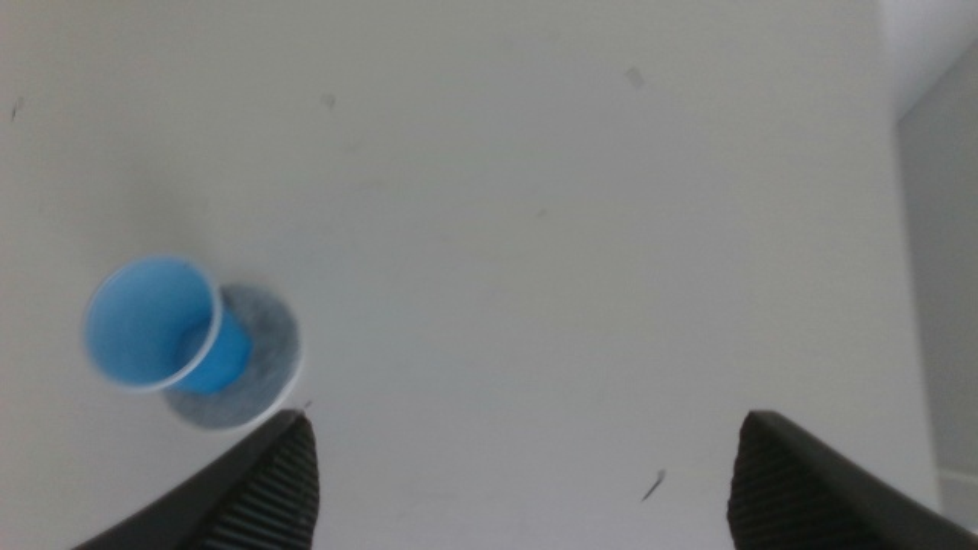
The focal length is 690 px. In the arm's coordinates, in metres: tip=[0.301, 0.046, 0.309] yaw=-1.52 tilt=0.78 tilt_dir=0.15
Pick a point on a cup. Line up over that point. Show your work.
Cup: pixel (153, 324)
Spot straight below the gripper: (552, 548)
Offset right in the picture ≈ -0.229 m
Offset up in the picture ≈ 0.119 m
Picture right, in the arm's axes = (cos(yaw), sin(yaw)) = (cos(-1.52), sin(-1.52)) = (0.051, -0.999)
Picture up, in the arm's axes = (-sin(yaw), cos(yaw)) = (0.999, 0.051)
Move = offset right × picture right + offset up × picture up = -0.229 × (0.051, -0.999) + 0.119 × (0.999, 0.051) = (0.107, 0.235) m
Goal = tip + move = (0.301, 0.046) + (0.107, 0.235) = (0.408, 0.281) m
Length of the move = √(0.107² + 0.235²) = 0.258 m
Lined up already (within 0.02 m)? 0.258 ≥ 0.02, so no
